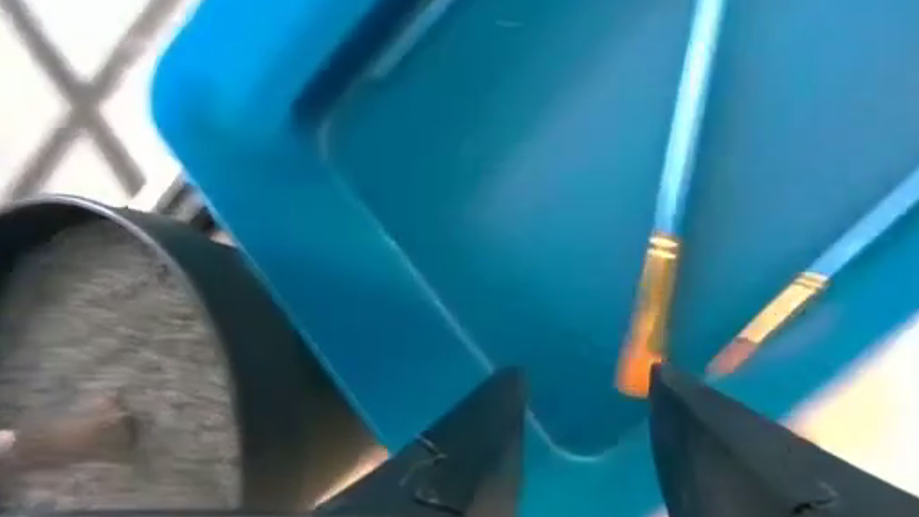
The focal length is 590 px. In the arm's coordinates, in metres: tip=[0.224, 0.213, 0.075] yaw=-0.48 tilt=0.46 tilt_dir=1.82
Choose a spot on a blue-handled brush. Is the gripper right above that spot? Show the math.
Blue-handled brush: pixel (646, 344)
Where the gripper would land: (650, 340)
Offset right in the image ≈ -0.001 m
Offset up in the image ≈ -0.002 m
Image right, in the arm's axes = (cos(yaw), sin(yaw)) = (cos(-0.48), sin(-0.48)) = (0.887, -0.462)
Image up, in the arm's axes = (-sin(yaw), cos(yaw)) = (0.462, 0.887)
Move = offset right * image right + offset up * image up = -0.001 * (0.887, -0.462) + (-0.002) * (0.462, 0.887) = (-0.002, -0.001) m
Goal = tip + move = (0.224, 0.213) + (-0.002, -0.001) = (0.222, 0.212) m
Distance to move = sqrt((-0.002)^2 + (-0.001)^2) = 0.002 m
Lined up (within 0.02 m)? 0.002 < 0.02, so yes
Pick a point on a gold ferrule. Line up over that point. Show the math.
Gold ferrule: pixel (809, 281)
Where the gripper would land: (650, 340)
Offset right in the image ≈ 0.048 m
Offset up in the image ≈ 0.019 m
Image right, in the arm's axes = (cos(yaw), sin(yaw)) = (cos(-0.48), sin(-0.48)) = (0.887, -0.462)
Image up, in the arm's axes = (-sin(yaw), cos(yaw)) = (0.462, 0.887)
Move = offset right * image right + offset up * image up = 0.048 * (0.887, -0.462) + 0.019 * (0.462, 0.887) = (0.051, -0.005) m
Goal = tip + move = (0.224, 0.213) + (0.051, -0.005) = (0.275, 0.208) m
Distance to move = sqrt(0.051^2 + (-0.005)^2) = 0.051 m
Lined up to begin with (within 0.02 m)? 0.051 >= 0.02, so no
